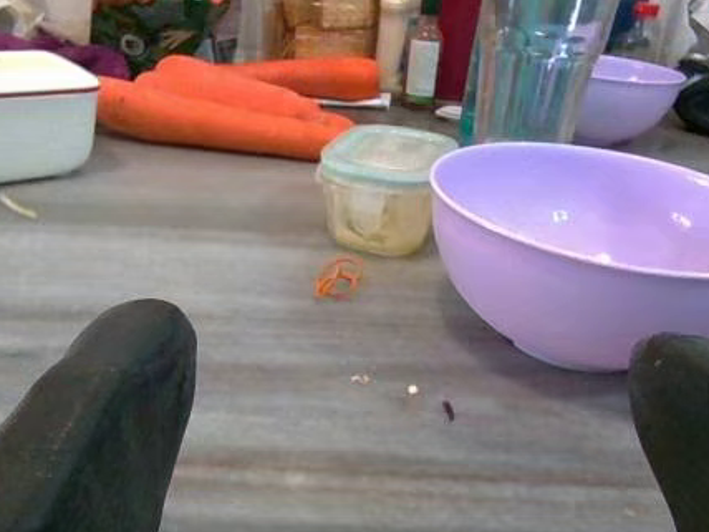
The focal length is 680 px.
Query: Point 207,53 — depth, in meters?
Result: 0.633
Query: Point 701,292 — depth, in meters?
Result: 0.214
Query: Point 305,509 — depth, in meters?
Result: 0.196
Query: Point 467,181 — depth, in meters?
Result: 0.307
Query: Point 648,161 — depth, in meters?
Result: 0.324
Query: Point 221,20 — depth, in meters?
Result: 0.638
